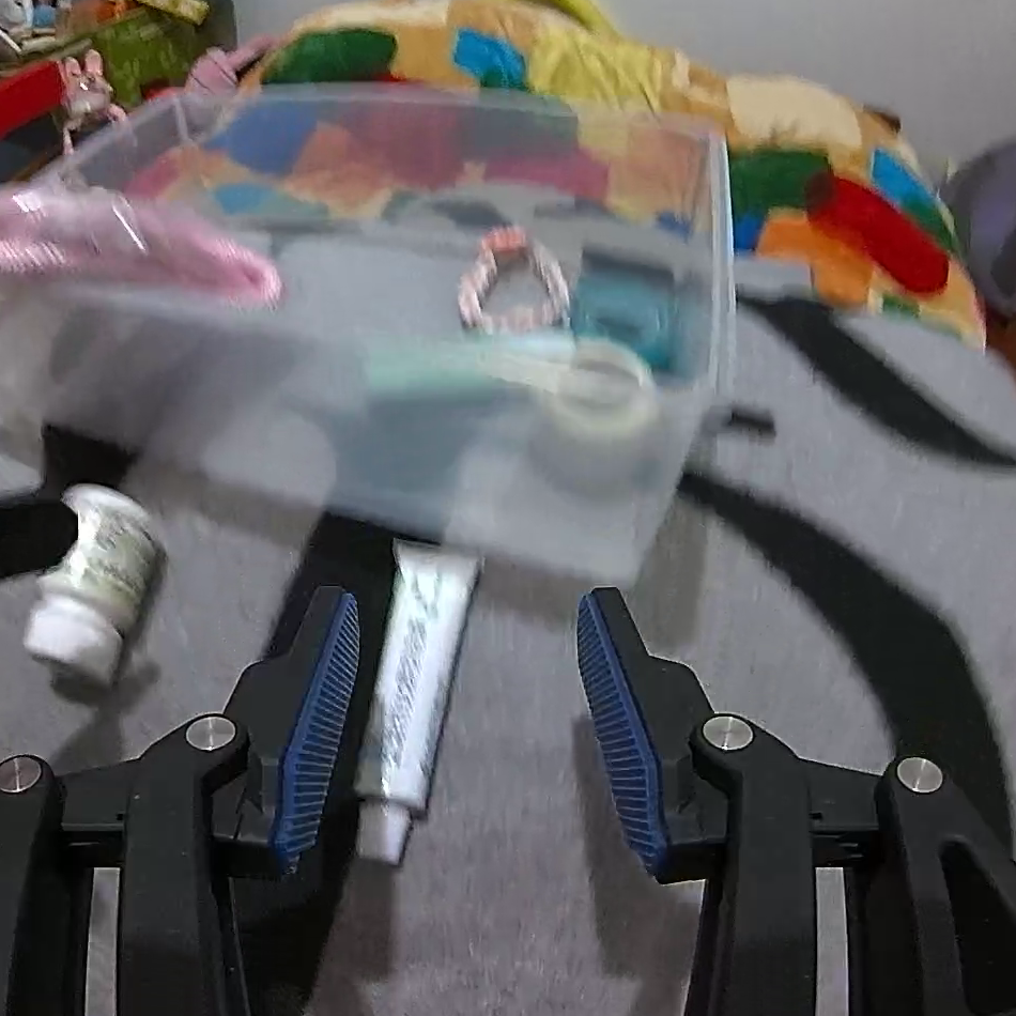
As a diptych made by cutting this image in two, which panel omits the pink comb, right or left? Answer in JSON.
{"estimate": "right"}
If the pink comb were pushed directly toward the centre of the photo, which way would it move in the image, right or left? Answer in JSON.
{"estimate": "right"}
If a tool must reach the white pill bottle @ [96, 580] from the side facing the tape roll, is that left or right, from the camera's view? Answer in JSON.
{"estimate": "right"}
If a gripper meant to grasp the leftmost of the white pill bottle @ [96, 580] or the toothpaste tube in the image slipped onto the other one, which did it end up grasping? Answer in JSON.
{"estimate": "the toothpaste tube"}
